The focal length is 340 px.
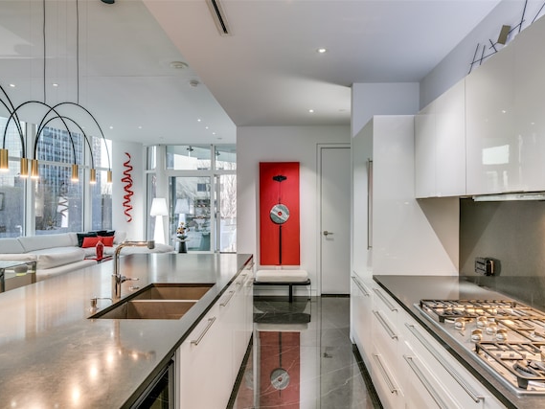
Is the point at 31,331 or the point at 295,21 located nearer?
the point at 31,331

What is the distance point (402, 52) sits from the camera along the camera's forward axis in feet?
8.91

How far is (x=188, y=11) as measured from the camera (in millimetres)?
2142

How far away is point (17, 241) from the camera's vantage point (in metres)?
6.58

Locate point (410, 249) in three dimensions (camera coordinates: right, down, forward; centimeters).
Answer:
(108, 35, 266)

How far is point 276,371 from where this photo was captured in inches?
117

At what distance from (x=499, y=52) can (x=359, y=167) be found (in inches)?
66.9

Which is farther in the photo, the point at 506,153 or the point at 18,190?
the point at 18,190

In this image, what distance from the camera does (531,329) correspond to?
4.65 feet

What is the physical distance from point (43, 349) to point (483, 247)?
248cm

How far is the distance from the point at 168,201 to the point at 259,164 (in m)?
4.53

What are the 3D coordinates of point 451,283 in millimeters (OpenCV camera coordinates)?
(1264, 554, 2399)

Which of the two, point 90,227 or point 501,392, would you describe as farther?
point 90,227

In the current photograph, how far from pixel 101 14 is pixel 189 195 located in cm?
647

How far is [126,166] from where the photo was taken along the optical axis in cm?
884

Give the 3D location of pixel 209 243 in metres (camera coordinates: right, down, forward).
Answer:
(-1.63, 1.02, 8.96)

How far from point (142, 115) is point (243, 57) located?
13.2 feet

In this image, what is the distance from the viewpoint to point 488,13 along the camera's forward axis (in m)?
2.15

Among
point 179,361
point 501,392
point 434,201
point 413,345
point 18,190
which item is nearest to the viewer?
point 501,392

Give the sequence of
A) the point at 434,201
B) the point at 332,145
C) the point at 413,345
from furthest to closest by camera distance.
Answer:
the point at 332,145 > the point at 434,201 > the point at 413,345

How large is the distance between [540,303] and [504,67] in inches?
46.8

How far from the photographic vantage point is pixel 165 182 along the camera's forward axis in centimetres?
924

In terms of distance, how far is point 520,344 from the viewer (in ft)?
4.13
